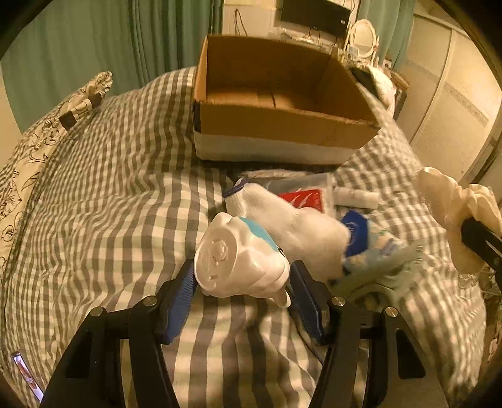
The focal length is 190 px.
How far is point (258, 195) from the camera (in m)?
0.163
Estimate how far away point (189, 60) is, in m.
1.473
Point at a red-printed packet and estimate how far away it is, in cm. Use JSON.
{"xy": [306, 199], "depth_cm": 17.7}
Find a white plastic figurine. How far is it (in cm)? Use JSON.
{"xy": [240, 262], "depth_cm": 9.2}
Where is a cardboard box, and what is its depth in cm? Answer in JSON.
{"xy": [279, 104], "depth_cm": 29.2}
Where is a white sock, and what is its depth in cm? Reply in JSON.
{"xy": [295, 226], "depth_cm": 15.0}
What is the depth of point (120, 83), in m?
1.152
